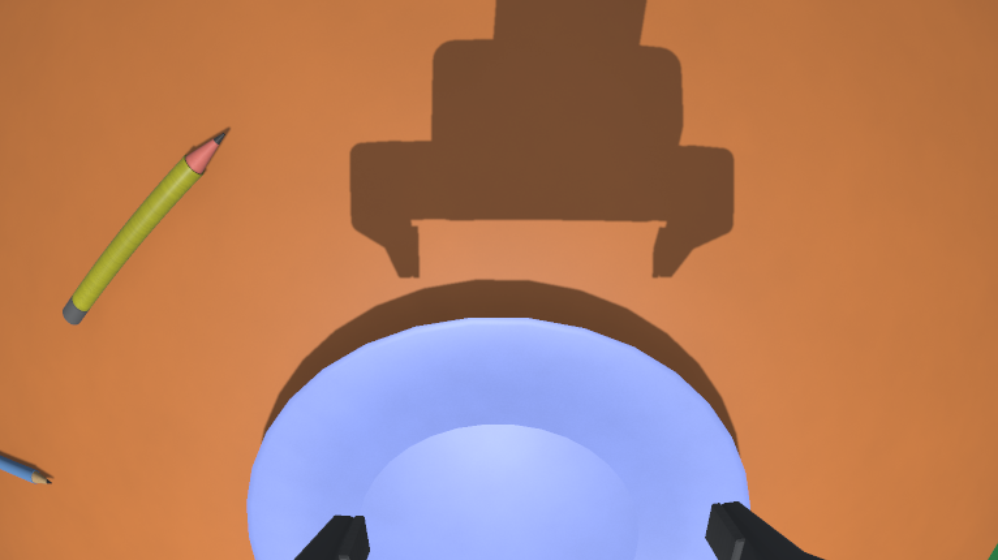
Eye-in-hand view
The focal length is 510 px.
<question>you need to point at the pen at (14, 468) - up or down in your camera picture?</question>
<answer>Down in the wrist-cam view.</answer>
<question>you need to point at the marker at (138, 229) - up or down in your camera picture?</question>
<answer>Up in the wrist-cam view.</answer>
<question>you need to point at the surface at (95, 7) - up or down in your camera picture?</question>
<answer>Up in the wrist-cam view.</answer>
<question>Left/right offset of the marker at (138, 229) with respect to the end effector? Measure in mm.</question>
<answer>175 millimetres left or so.</answer>
<question>Relative to my fingertips, how far to the side is the plate at (503, 479)? Measure in mm.</question>
<answer>Probably 7 millimetres left.</answer>
<question>Is the pen at (14, 468) left or right of the gripper, and by how much? Measure in mm.</question>
<answer>Estimate: 344 millimetres left.</answer>
